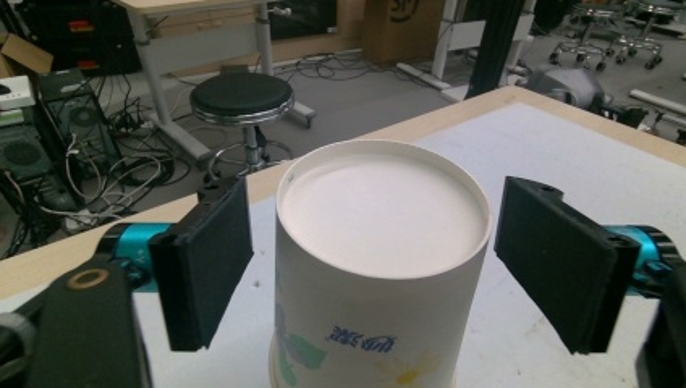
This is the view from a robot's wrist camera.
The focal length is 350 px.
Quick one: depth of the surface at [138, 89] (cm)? The camera is separated from the surface at [138, 89] by 212.8 cm.
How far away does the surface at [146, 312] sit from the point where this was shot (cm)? From where the picture was taken, the surface at [146, 312] is about 25.7 cm away.
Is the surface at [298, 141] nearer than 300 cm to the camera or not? Yes
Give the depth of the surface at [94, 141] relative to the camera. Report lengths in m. From the lens, the surface at [94, 141] is about 1.326 m away.
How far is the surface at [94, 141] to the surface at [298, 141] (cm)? The distance separating the surface at [94, 141] and the surface at [298, 141] is roughly 81.4 cm.
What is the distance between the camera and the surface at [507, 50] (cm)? The surface at [507, 50] is at a depth of 127.8 cm.
